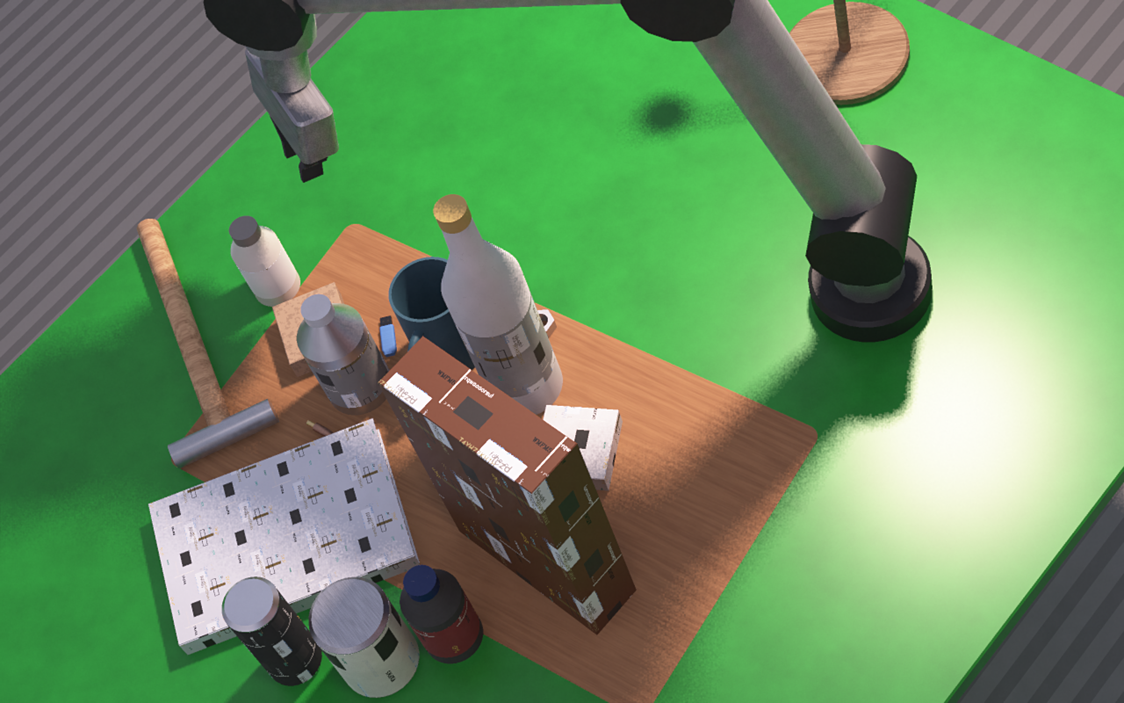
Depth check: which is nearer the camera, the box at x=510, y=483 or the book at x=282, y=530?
the box

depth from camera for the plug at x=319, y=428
194 cm

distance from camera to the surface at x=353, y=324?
187 cm

